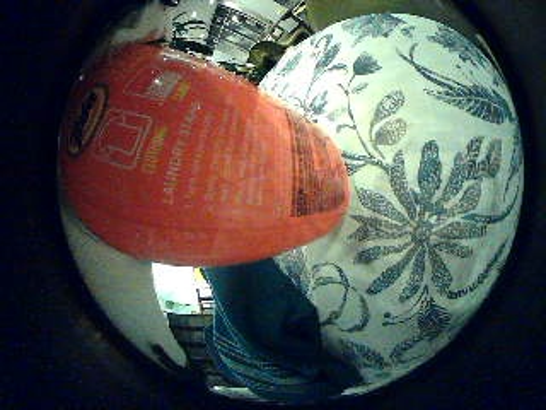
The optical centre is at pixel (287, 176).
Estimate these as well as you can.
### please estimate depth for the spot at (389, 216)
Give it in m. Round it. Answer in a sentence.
Relative to the camera, the spot at (389, 216) sits at a depth of 0.07 m.

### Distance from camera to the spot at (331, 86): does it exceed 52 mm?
yep

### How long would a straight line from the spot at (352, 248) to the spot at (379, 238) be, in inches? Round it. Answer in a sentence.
Measured point to point, the spot at (352, 248) and the spot at (379, 238) are 1 in apart.

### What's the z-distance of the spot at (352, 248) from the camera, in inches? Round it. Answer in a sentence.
In this image, the depth of the spot at (352, 248) is roughly 3 in.

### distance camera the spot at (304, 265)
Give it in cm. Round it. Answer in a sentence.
The spot at (304, 265) appears at a camera distance of 11 cm.

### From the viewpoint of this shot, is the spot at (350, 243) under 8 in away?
yep

